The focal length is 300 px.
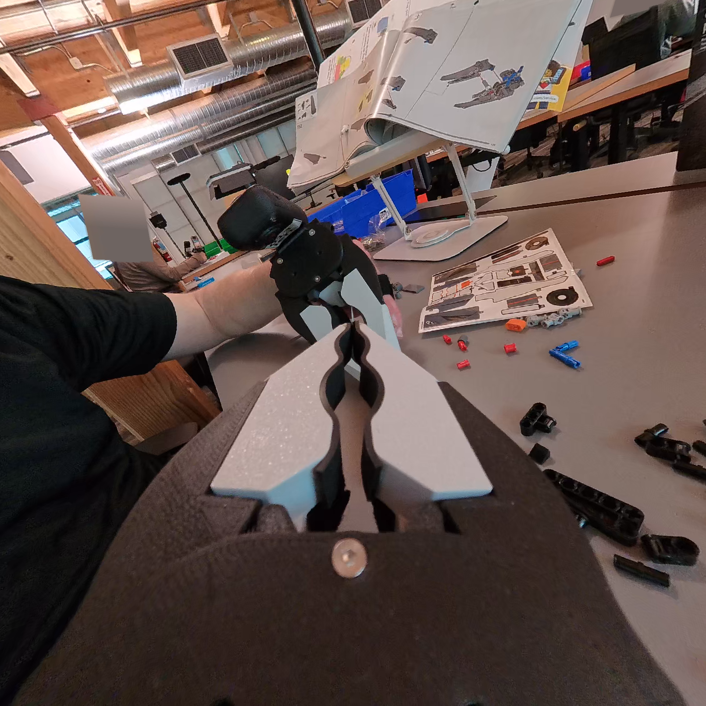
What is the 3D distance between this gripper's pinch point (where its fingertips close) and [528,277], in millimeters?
259

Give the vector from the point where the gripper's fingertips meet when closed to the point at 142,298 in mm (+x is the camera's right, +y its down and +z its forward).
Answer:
(-301, -63, 270)

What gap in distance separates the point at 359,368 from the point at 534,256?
0.255 m

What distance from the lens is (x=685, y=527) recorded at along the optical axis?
125 millimetres

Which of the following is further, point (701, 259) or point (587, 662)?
point (701, 259)

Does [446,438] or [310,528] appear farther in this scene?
[310,528]

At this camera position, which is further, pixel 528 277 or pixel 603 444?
pixel 528 277

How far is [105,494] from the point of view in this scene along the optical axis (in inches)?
11.87

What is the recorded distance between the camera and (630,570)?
119mm

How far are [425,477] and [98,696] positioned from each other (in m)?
0.058

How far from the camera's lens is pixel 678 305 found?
0.221 metres

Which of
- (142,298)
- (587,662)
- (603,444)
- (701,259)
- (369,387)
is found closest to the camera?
(587,662)

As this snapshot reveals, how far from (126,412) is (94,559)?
2.151 ft

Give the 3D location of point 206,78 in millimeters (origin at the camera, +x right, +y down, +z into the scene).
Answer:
(-1919, -3585, 3868)

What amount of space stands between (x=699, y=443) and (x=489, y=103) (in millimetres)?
419

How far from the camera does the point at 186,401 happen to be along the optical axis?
85.8 centimetres

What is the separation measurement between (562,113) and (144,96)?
476.0 cm

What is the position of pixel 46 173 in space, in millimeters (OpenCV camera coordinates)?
(-4726, -2767, 4562)

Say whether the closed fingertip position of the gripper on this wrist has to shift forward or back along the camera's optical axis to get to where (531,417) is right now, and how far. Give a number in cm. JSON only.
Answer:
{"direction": "forward", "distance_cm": 3.5}

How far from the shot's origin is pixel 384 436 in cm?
7.6

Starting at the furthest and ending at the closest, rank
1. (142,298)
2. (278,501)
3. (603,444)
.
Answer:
(142,298) → (603,444) → (278,501)

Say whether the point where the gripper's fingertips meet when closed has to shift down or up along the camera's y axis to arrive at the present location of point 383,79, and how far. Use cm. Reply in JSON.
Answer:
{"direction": "up", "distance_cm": 38.7}

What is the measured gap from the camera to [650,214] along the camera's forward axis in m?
0.341

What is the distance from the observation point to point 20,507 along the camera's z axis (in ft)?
0.797

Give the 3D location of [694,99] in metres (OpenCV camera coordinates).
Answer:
(0.410, -0.305, 0.356)

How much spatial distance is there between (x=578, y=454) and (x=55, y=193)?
23.374ft

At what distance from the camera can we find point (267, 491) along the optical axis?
2.48 inches
